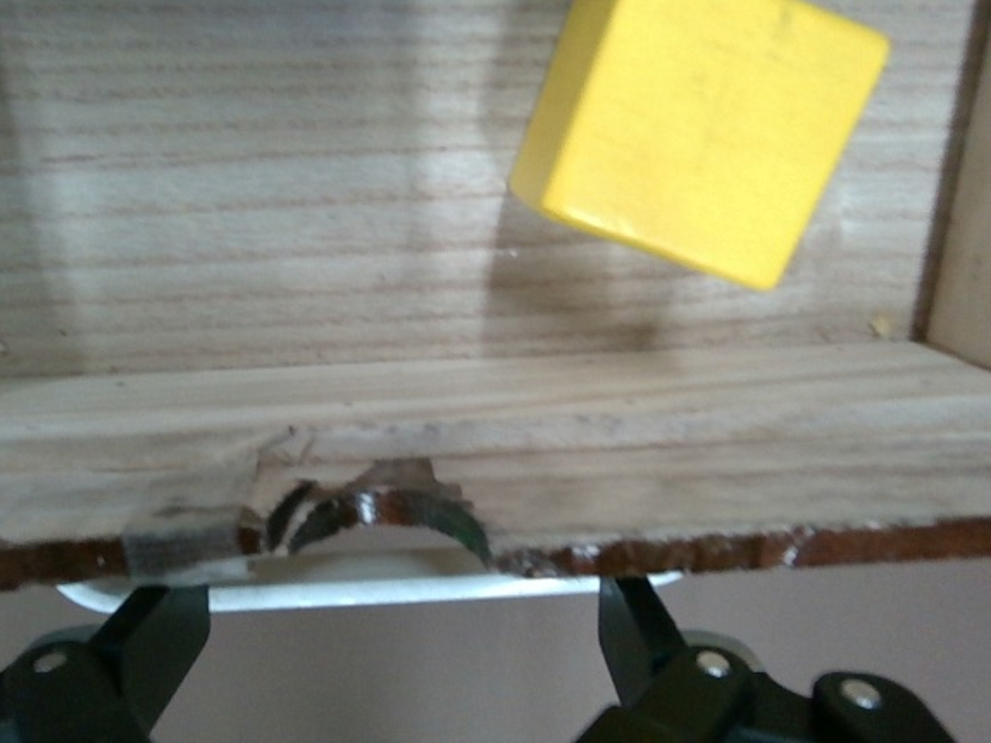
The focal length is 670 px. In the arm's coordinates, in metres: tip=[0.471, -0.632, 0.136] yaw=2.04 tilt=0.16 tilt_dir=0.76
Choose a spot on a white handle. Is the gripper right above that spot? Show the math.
White handle: pixel (371, 592)
Spot straight below the gripper: (403, 586)
Error right in the image ≈ -0.008 m
Error up in the image ≈ -0.002 m
Image right, in the arm's axes = (cos(yaw), sin(yaw)) = (cos(2.04), sin(2.04)) = (-0.452, 0.892)
Image up, in the arm's axes = (-sin(yaw), cos(yaw)) = (-0.892, -0.452)
Move = error right × image right + error up × image up = -0.008 × (-0.452, 0.892) + (-0.002) × (-0.892, -0.452) = (0.005, -0.006) m
Target = tip + move = (0.471, -0.632) + (0.005, -0.006) = (0.476, -0.638) m
Length of the move = √(0.005² + (-0.006)²) = 0.008 m
Lined up (within 0.02 m)? 0.008 < 0.02, so yes
